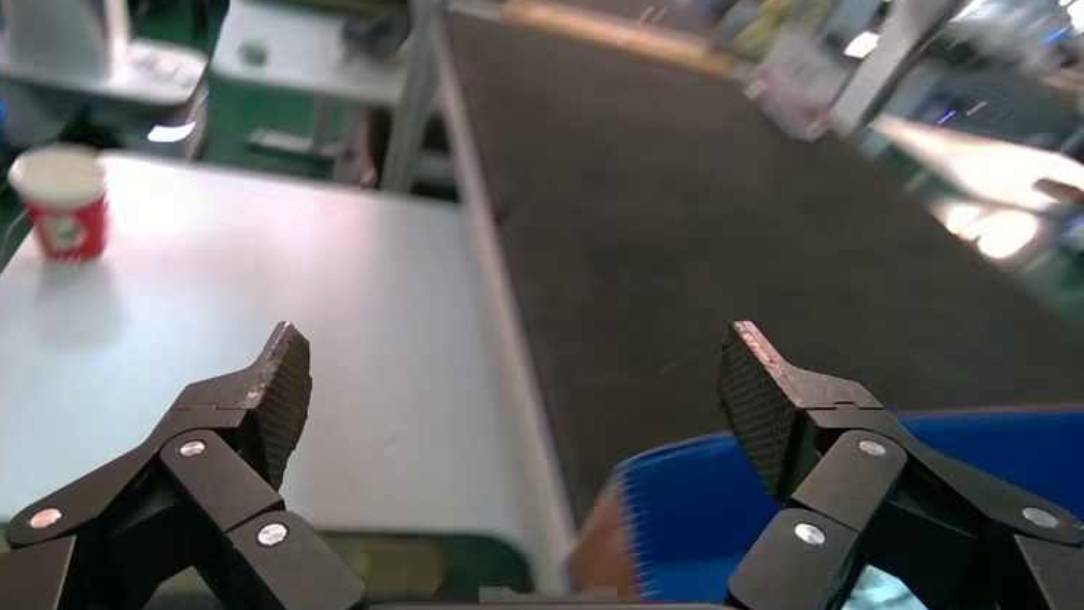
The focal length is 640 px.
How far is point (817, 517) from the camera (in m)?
0.083
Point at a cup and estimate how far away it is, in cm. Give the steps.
Position in the image: (60, 202)
Opposite edges: (53, 146), (65, 260)
Size in the image = √((65 − 53)² + (260 − 146)²) = 115 px
True size ≈ 11.8 cm
Distance = focal length × true size ÷ size in the image = 640 × 11.8 ÷ 115 = 65.7 cm
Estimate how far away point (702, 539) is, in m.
0.280
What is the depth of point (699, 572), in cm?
28.9
